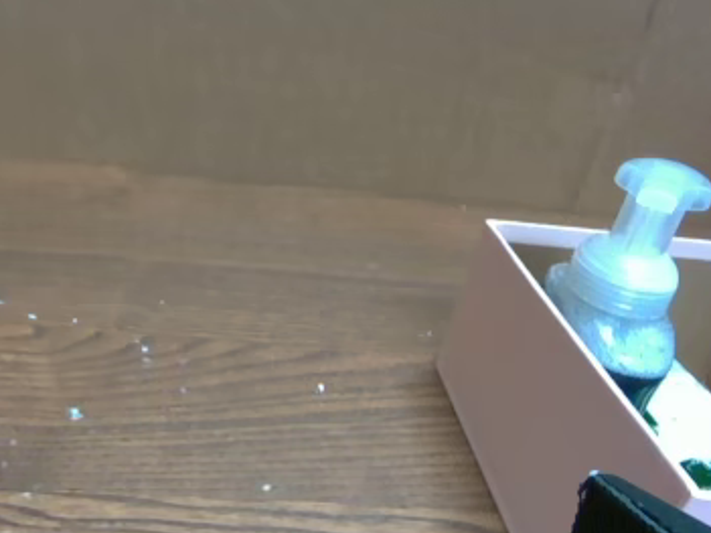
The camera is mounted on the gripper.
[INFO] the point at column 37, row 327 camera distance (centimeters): 36.7
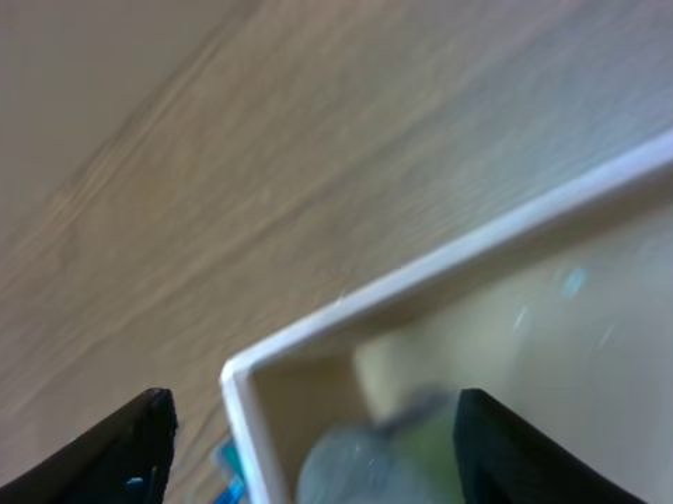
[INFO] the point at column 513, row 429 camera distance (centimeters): 7.5
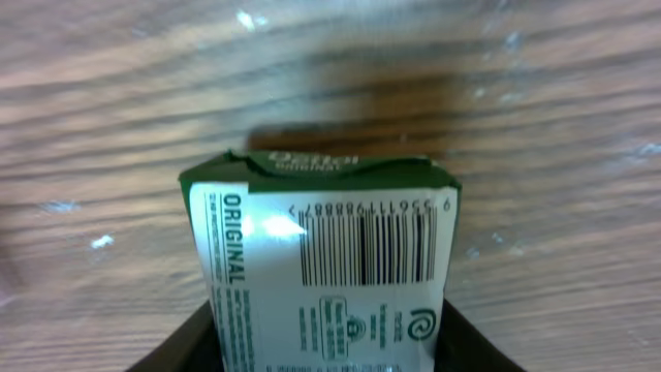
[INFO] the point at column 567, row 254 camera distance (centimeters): 10.2
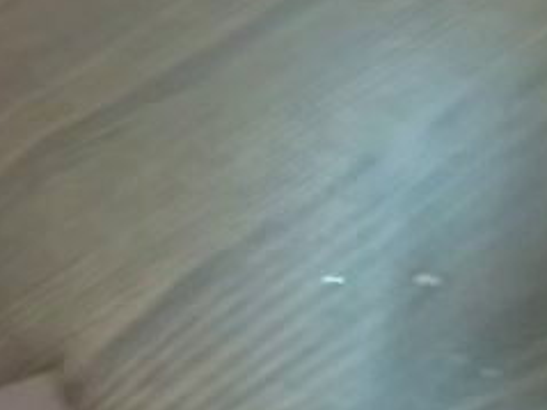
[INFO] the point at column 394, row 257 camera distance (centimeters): 35.4
